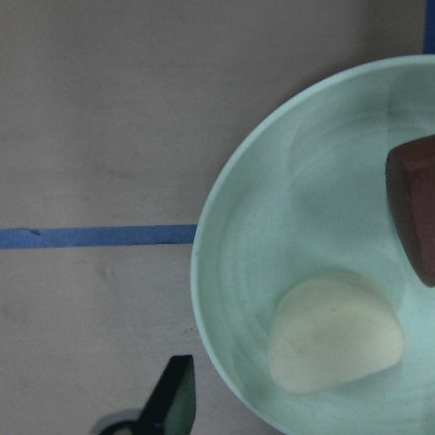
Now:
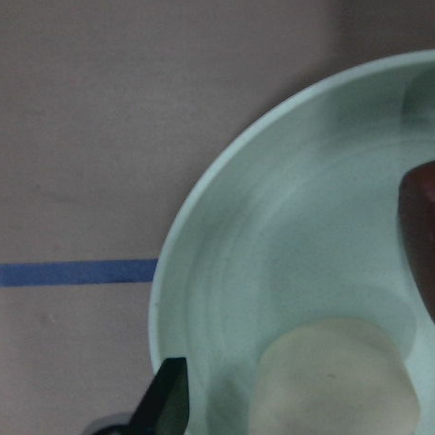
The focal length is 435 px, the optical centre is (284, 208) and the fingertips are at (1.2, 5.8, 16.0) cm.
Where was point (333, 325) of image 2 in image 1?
[335, 276]
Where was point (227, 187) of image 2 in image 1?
[251, 164]
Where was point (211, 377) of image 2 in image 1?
[237, 321]
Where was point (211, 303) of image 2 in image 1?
[237, 261]
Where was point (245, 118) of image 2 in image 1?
[264, 110]
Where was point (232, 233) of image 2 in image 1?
[254, 203]
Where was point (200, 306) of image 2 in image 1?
[229, 264]
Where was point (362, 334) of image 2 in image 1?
[358, 284]
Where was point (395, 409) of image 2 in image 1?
[384, 339]
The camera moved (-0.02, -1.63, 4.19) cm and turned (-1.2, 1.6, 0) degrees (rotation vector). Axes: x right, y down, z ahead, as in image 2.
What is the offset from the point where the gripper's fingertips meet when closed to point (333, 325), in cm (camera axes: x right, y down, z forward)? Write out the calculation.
In image 1: (335, 276)
Lens distortion: small
Corrected for the turn = (335, 276) rotated by (1.2, -1.6, 0) degrees = (323, 267)
Shift in y = 267 − 325 = -58 px
Pixels from centre = 267 − 208 = 59 px
Depth = (focal length × move down − pixels from centre × move ahead) / shift = (435 × (-1.63) − 59 × 4.19) / (-58) = (-709.05 − 247.21) / (-58) = -956.26 / (-58) = 16.5 cm
Right of the camera = (x − centre x) × depth / focal length = (333 − 284) × 16.5 / 435 = 1.9 cm
Down from the camera = (y − centre y) × depth / focal length = (325 − 208) × 16.5 / 435 = 4.4 cm
Offset = (right, down, depth) − fingertips = (1.9, 4.4, 16.5) − (1.2, 5.8, 16.0) = (0.7, -1.4, 0.5) cm
Between the fingers? maybe
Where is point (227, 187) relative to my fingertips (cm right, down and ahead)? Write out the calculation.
In image 1: (251, 164)
Lens distortion: small
Corrected for the turn = (251, 164) rotated by (1.2, -1.6, 0) degrees = (239, 155)
Shift in y = 155 − 187 = -32 px
Pixels from centre = 155 − 208 = -53 px
Depth = (focal length × move down − pixels from centre × move ahead) / shift = (435 × (-1.63) − (-53) × 4.19) / (-32) = (-709.05 − (-222.07)) / (-32) = -486.98 / (-32) = 15.2 cm
Right of the camera = (x − centre x) × depth / focal length = (227 − 284) × 15.2 / 435 = -2.0 cm
Down from the camera = (y − centre y) × depth / focal length = (187 − 208) × 15.2 / 435 = -0.7 cm
Offset = (right, down, depth) − fingertips = (-2.0, -0.7, 15.2) − (1.2, 5.8, 16.0) = (-3.2, -6.5, -0.8) cm
Between the fingers? no
